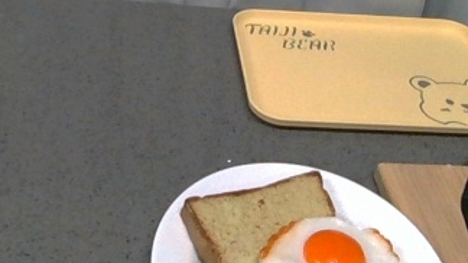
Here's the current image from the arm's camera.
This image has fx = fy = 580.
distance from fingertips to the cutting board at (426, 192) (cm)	44
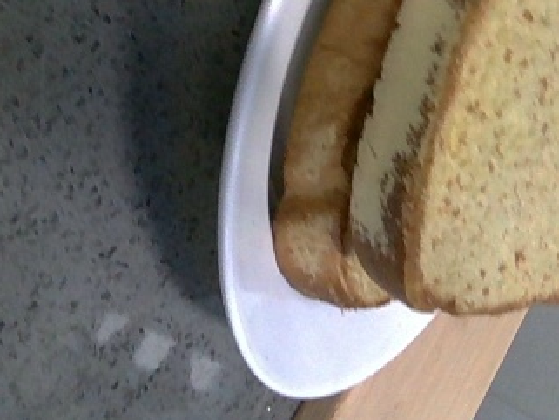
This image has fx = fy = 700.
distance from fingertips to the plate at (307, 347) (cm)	10
